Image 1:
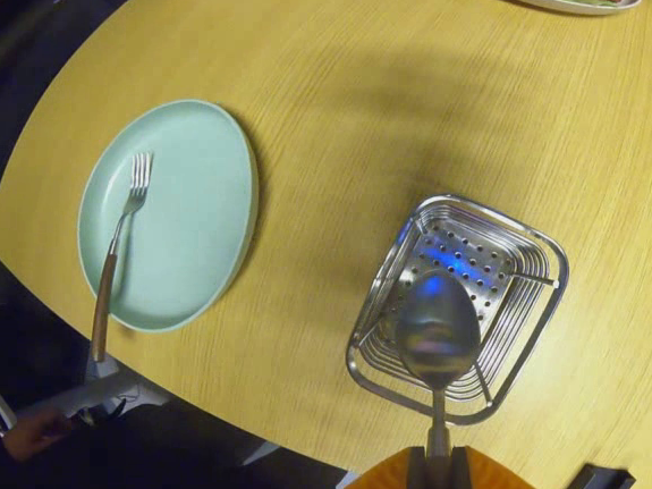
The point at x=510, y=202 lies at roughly 24 cm from the camera.
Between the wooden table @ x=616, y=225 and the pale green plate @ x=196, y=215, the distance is 33 cm.
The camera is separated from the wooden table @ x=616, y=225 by 21 cm.
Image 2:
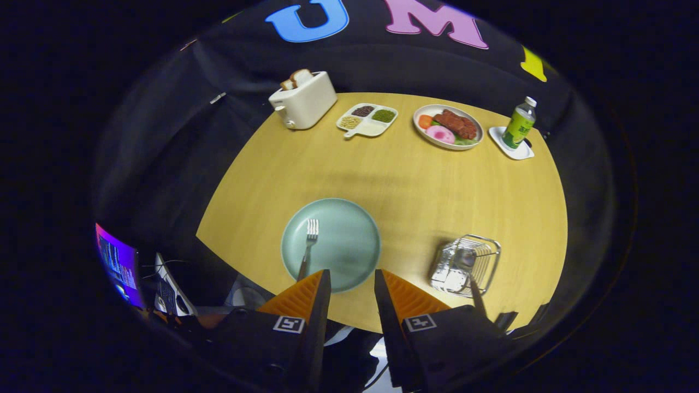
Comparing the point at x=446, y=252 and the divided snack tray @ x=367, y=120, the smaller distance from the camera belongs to the point at x=446, y=252.
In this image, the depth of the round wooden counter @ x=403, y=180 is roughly 38 cm.
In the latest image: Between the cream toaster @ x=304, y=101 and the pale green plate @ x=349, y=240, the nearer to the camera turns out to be the pale green plate.
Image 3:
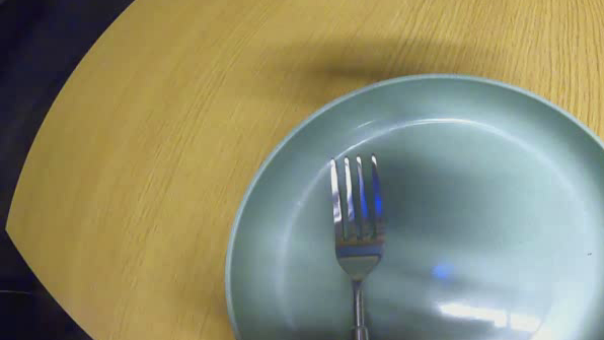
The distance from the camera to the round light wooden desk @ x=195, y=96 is 26 cm.
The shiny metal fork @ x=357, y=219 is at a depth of 16 cm.
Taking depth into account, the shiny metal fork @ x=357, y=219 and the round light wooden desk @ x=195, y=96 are 18 cm apart.
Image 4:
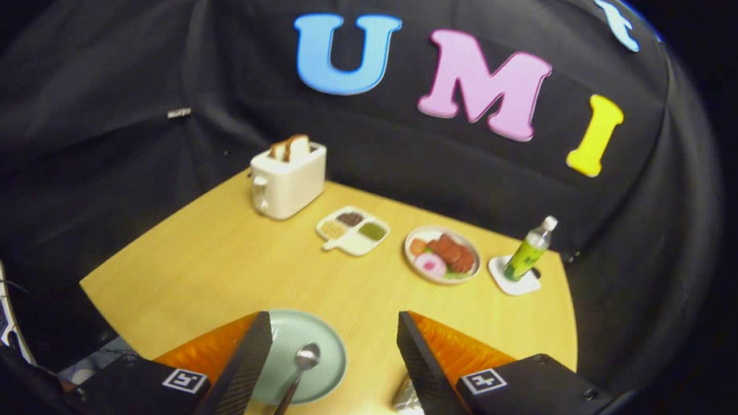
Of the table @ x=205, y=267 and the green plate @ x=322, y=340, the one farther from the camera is the table.
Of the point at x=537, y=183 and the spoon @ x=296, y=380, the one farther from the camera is the point at x=537, y=183.
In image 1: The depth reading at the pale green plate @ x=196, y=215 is 31 cm.
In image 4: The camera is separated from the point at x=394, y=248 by 67 cm.
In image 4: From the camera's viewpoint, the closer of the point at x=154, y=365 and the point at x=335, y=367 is the point at x=154, y=365.
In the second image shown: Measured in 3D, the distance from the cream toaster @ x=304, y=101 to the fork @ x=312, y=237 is 45 cm.
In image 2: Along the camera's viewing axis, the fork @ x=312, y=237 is 36 cm out.
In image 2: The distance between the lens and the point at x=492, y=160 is 35 cm.
